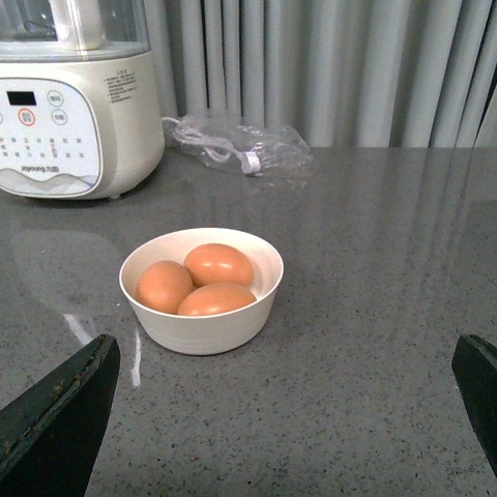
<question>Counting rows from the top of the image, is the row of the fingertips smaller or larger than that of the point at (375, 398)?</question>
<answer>The row number is smaller for the fingertips.</answer>
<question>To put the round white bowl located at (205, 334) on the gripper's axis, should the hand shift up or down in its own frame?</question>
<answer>It's down in the gripper's frame.</answer>
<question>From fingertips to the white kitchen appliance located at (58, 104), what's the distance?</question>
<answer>Looks like 16.5 inches.</answer>
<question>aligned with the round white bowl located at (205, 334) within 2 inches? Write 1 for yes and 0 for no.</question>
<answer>0</answer>
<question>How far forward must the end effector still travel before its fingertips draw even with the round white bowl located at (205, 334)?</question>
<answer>Around 4.9 inches to go.</answer>
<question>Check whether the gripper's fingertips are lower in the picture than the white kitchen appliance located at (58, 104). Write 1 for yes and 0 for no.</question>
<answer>1.</answer>
